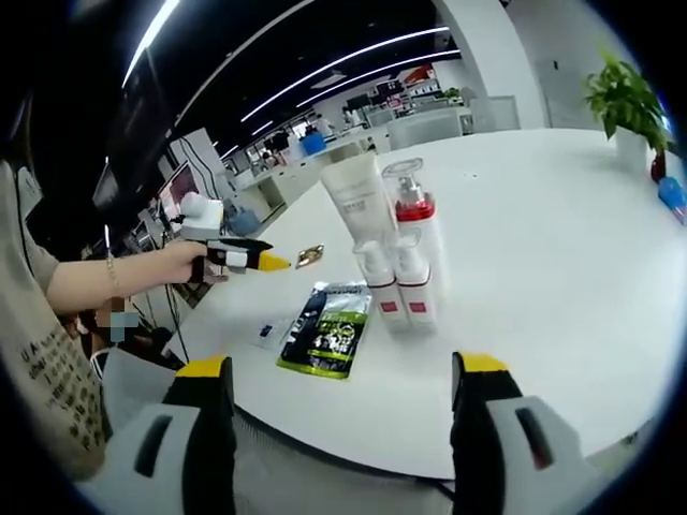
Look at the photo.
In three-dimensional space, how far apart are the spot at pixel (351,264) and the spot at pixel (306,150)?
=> Best guess: 108.6in.
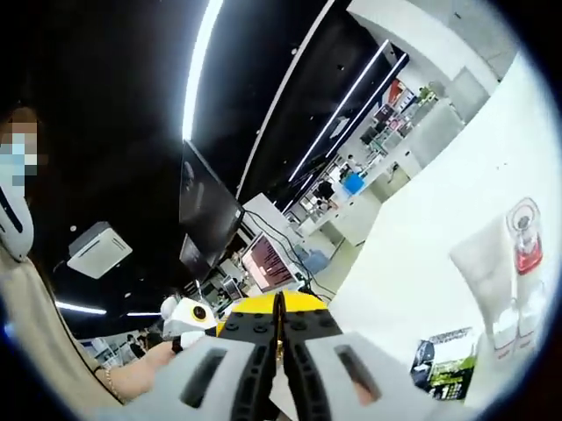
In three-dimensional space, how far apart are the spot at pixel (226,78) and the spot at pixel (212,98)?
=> Best guess: 12.0in.
